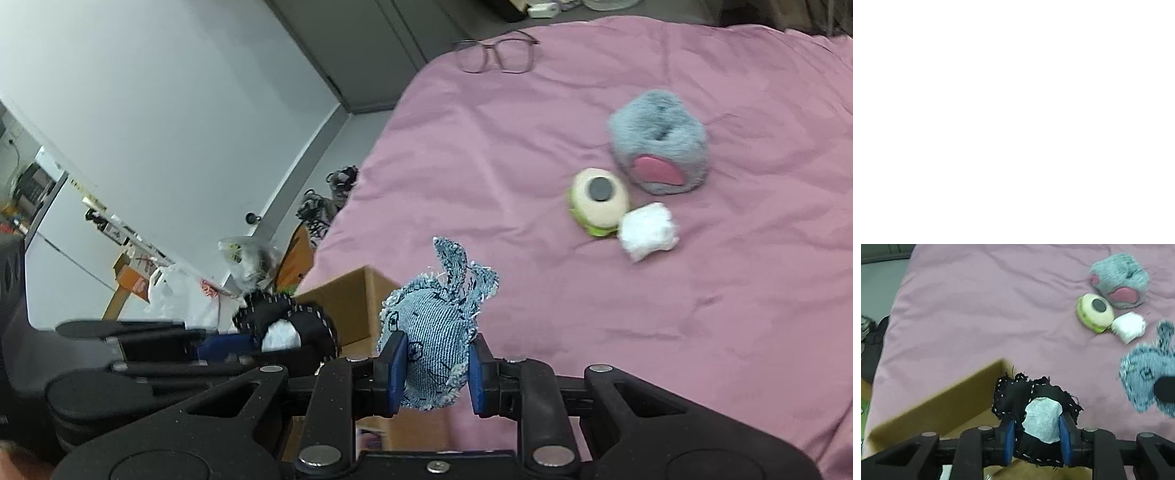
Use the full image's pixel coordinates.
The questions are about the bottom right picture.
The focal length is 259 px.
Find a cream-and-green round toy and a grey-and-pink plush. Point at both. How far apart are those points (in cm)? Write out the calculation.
Cream-and-green round toy: pixel (1095, 312), depth ≈ 37.4 cm
Grey-and-pink plush: pixel (1121, 281), depth ≈ 36.9 cm
Offset across the image ≈ 6.5 cm
Depth offset = 37.4 - 36.9 = 0.5 cm
Total distance = √(offset across the image² + depth offset²) = √(6.5² + 0.5²) = 6.5 cm
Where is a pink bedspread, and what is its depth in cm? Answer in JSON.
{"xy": [989, 292], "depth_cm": 40.3}
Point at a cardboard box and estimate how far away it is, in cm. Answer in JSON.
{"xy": [945, 406], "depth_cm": 23.5}
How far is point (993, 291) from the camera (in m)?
0.41
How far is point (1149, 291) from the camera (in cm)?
43.5
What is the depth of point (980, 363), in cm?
33.8
